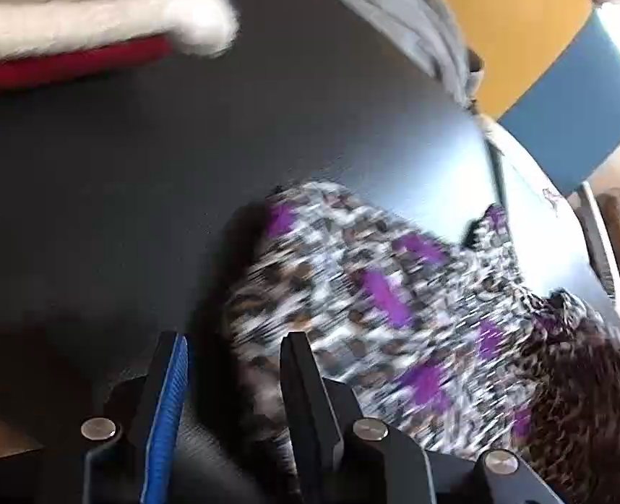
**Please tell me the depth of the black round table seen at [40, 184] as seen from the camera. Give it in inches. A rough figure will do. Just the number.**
6

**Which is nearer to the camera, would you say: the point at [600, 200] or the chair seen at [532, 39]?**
chair seen at [532, 39]

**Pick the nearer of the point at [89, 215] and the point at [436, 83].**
point at [89, 215]

